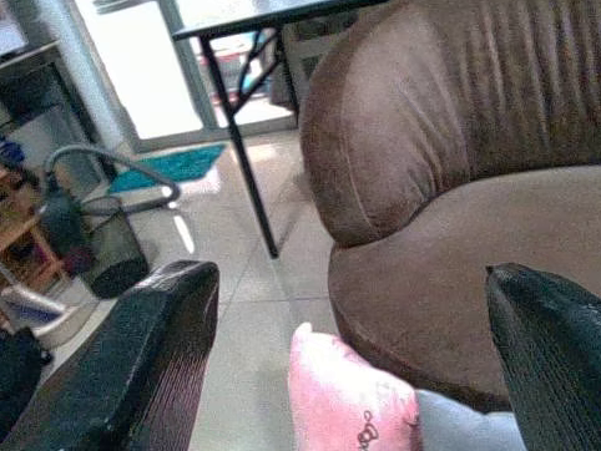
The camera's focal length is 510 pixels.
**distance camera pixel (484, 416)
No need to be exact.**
0.54 m

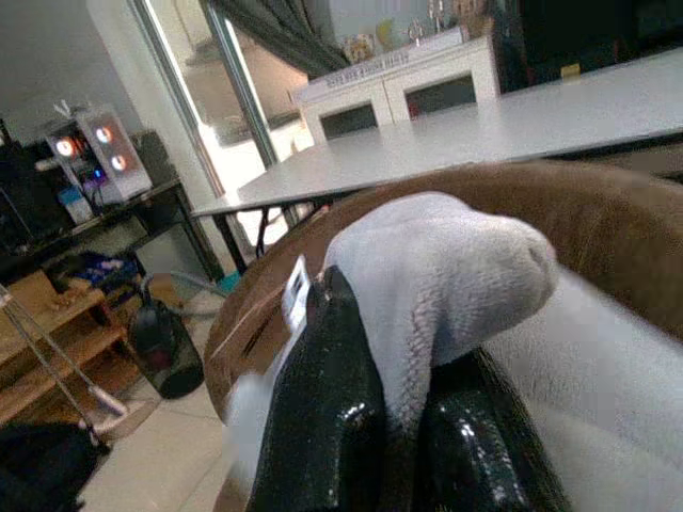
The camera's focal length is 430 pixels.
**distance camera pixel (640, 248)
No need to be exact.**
0.48 m

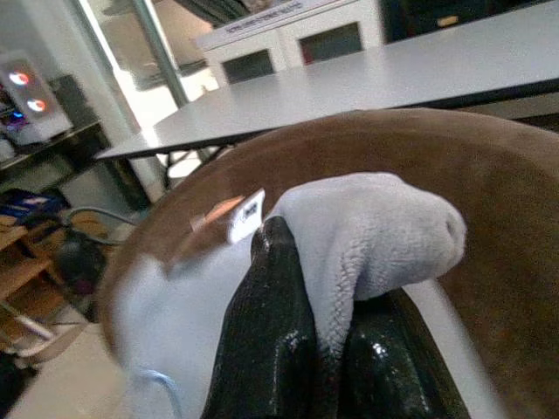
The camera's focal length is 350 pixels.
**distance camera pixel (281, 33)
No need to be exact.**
1.23 m

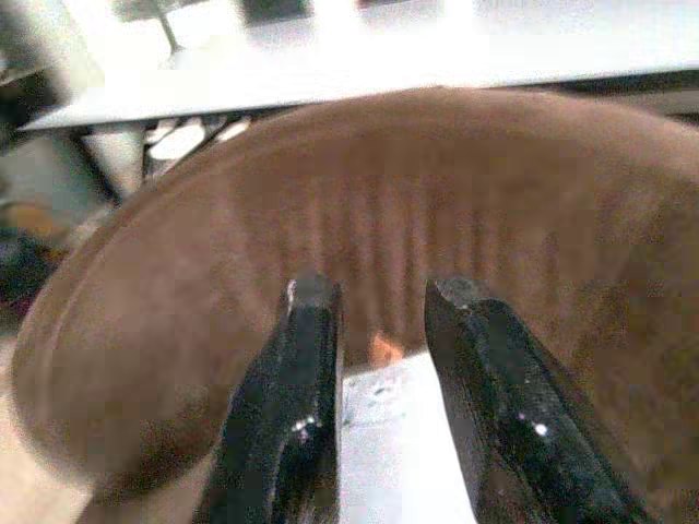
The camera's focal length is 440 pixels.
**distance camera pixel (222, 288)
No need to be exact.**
0.50 m

